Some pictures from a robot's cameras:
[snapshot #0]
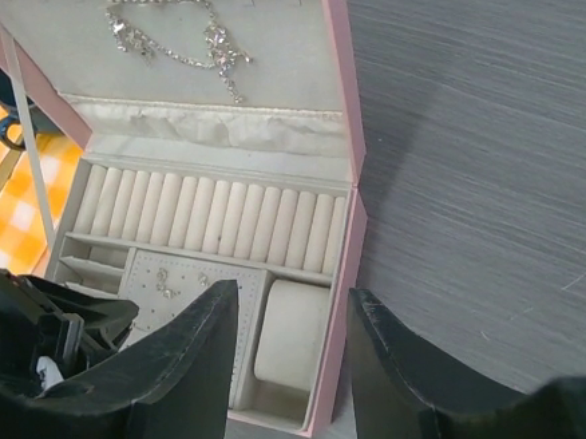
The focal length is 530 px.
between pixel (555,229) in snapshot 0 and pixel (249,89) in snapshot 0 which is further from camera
pixel (555,229) in snapshot 0
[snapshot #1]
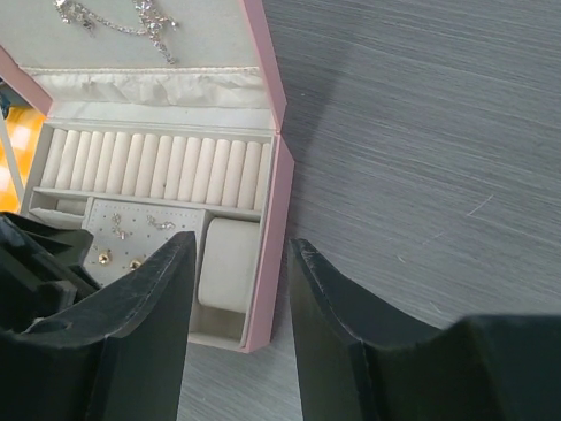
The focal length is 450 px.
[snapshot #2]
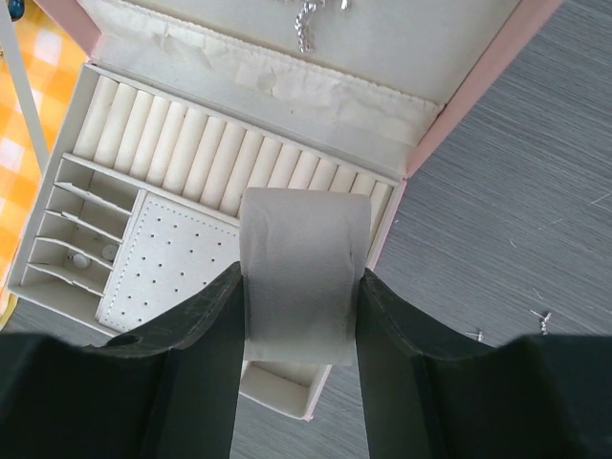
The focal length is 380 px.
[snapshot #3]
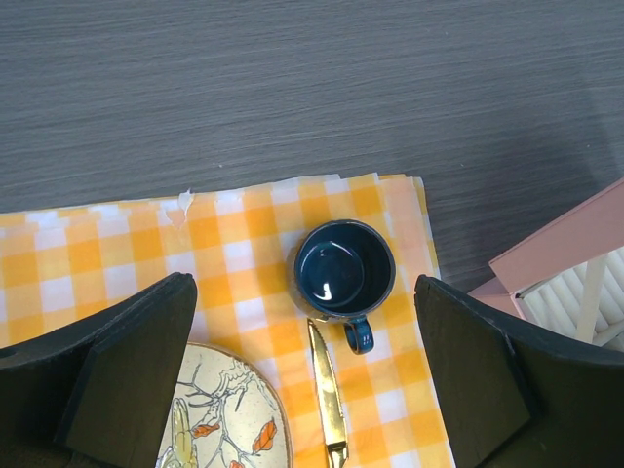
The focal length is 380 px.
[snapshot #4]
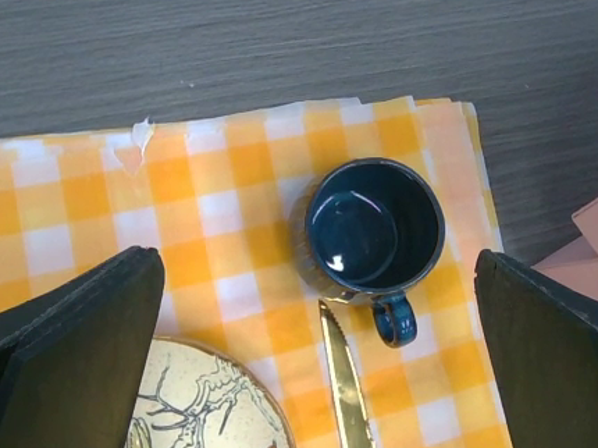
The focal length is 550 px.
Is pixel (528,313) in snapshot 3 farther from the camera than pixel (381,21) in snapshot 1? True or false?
False
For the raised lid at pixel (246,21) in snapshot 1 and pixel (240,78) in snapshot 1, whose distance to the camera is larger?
pixel (240,78) in snapshot 1
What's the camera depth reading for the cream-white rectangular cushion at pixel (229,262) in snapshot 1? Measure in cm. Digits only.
34.8
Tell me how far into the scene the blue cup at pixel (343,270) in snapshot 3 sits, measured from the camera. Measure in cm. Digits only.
34.2
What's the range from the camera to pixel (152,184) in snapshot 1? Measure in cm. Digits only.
38.3
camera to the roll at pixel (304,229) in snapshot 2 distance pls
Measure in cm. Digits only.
12.2
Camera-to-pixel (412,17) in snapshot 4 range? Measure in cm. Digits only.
38.2
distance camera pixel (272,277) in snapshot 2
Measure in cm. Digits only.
12.4
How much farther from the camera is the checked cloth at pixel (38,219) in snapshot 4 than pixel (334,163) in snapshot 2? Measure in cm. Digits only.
7.7
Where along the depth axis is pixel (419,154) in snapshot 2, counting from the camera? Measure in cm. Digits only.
22.8
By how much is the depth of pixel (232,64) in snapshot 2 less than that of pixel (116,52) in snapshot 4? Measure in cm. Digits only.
11.2
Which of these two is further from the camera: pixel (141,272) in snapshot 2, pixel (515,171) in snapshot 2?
pixel (515,171) in snapshot 2
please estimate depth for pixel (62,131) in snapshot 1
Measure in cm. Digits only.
40.7
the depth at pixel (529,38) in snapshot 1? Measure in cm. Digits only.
41.6
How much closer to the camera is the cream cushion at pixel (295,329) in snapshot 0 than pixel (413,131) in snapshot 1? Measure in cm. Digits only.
6.7
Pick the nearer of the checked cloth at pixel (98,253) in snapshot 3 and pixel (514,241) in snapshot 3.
checked cloth at pixel (98,253) in snapshot 3
